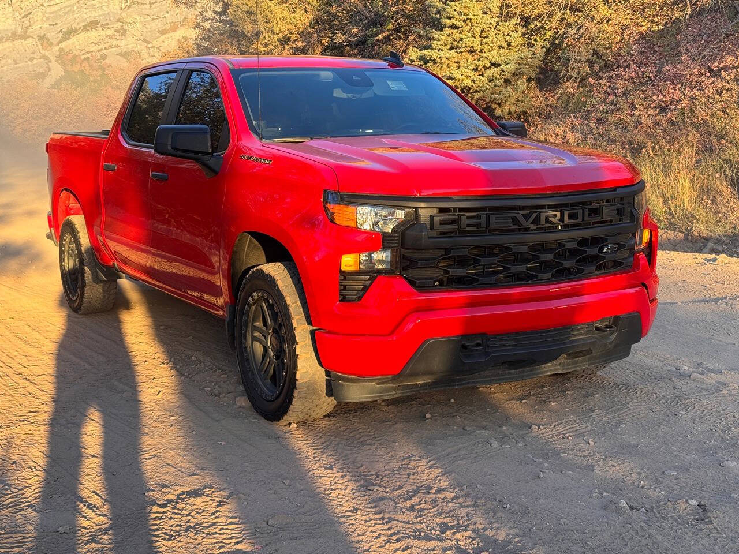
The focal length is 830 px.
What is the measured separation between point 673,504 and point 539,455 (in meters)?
0.68

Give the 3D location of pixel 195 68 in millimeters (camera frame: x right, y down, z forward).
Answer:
(-1150, -1375, 5473)

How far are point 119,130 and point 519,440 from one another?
3.85 meters

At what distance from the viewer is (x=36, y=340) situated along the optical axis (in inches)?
241

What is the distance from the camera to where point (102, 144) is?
247 inches

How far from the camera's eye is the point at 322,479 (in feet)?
12.2

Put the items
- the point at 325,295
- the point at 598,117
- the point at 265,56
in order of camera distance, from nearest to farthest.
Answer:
1. the point at 325,295
2. the point at 265,56
3. the point at 598,117

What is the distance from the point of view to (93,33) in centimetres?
4809

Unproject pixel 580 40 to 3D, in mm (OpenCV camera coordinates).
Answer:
(4442, -4977, 17438)

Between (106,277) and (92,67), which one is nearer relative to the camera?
(106,277)

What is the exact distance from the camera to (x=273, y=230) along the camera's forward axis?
414 cm

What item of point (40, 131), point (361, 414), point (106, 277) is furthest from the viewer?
point (40, 131)

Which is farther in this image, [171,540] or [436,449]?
[436,449]

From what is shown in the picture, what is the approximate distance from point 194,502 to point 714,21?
50.6 feet

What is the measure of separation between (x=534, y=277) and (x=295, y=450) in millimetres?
1432

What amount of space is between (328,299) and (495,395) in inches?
56.3

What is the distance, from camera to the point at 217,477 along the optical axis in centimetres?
375

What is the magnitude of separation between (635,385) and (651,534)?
5.99 feet

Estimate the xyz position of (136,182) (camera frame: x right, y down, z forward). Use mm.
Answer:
(-1585, -646, 5637)

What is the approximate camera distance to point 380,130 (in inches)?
197

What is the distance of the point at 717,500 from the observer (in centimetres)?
344

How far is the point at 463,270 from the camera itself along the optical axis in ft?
12.5

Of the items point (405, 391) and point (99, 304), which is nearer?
point (405, 391)
